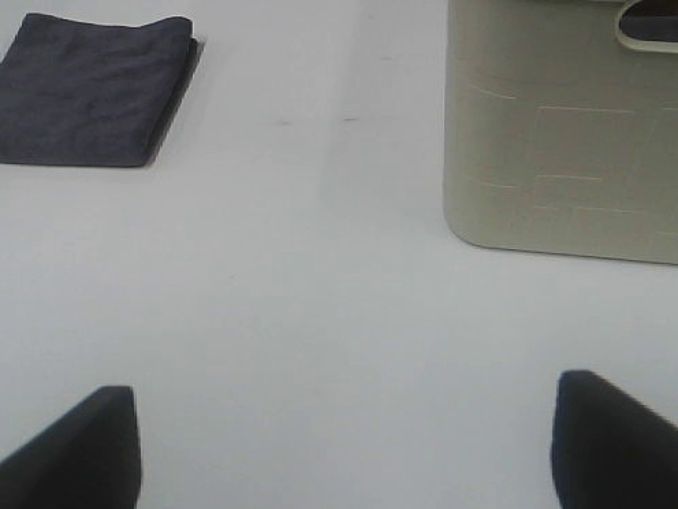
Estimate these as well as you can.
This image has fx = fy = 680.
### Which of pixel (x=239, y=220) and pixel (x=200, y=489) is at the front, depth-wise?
pixel (x=200, y=489)

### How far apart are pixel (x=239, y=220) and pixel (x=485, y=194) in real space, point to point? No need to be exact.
174 millimeters

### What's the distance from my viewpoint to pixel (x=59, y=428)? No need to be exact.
99 millimeters

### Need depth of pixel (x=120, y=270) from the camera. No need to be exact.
459 millimeters

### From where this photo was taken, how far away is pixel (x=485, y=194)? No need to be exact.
413 millimeters

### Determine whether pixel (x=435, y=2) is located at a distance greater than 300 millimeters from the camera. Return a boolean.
true

